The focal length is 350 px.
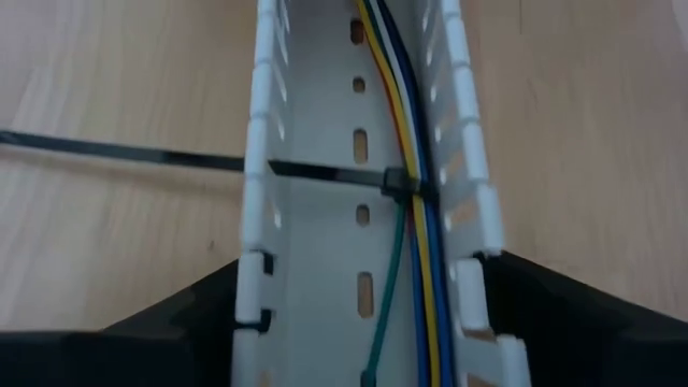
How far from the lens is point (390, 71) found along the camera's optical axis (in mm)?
128

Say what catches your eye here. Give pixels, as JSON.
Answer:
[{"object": "black zip tie", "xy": [397, 180]}]

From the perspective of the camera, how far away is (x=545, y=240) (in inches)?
4.64

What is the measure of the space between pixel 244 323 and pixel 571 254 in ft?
0.350

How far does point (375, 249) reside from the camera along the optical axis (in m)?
0.115

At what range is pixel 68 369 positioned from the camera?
0.117 feet

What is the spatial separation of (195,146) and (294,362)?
3.14 inches

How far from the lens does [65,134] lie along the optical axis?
0.402ft

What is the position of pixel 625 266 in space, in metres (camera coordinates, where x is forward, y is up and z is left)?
(0.116, -0.023, -0.094)

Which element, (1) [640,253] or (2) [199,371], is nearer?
(2) [199,371]

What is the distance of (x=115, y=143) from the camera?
0.122 metres

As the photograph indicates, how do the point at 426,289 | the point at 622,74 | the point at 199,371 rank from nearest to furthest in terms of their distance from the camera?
the point at 199,371 → the point at 426,289 → the point at 622,74

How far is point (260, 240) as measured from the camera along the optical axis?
0.274 ft

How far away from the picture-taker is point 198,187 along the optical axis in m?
0.119

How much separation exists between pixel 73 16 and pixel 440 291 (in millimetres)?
174

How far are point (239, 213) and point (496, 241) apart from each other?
0.080 m

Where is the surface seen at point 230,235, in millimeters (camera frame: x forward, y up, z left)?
(114, -13, 38)

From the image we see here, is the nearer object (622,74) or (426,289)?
(426,289)
